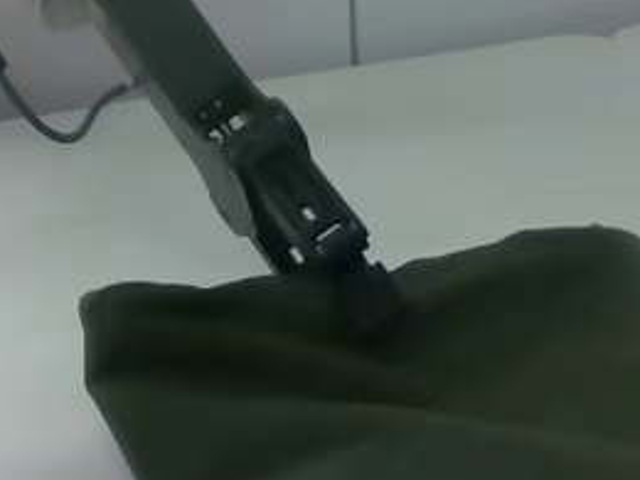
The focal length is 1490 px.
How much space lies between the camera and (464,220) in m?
0.68

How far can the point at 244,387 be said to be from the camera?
0.52 meters

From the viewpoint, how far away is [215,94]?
0.52 metres

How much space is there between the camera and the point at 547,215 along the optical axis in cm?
67.1

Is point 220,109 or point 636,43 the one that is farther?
point 636,43

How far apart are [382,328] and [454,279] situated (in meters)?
0.04

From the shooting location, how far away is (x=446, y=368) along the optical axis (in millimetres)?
532

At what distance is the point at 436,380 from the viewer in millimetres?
526

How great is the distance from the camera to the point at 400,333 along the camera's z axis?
552 mm

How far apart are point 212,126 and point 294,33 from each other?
407 mm

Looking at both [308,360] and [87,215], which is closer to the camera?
[308,360]

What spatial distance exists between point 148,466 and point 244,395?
0.05m

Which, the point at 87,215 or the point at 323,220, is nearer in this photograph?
the point at 323,220

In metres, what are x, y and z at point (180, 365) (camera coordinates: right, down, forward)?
(-0.049, 0.045, 0.529)

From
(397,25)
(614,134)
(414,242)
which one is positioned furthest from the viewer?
(397,25)

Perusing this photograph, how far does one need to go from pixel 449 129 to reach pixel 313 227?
290 millimetres

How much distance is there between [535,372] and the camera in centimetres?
52.6

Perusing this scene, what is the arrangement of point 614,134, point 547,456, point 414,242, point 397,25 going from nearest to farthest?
point 547,456 < point 414,242 < point 614,134 < point 397,25

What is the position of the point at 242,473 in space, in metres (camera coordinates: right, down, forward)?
(-0.025, 0.074, 0.474)

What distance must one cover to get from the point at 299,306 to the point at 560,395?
0.11 metres

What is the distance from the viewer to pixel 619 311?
56.2 centimetres

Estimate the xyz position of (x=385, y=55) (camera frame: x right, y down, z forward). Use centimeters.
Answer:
(4.1, -11.6, 93.6)

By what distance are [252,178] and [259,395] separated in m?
0.08
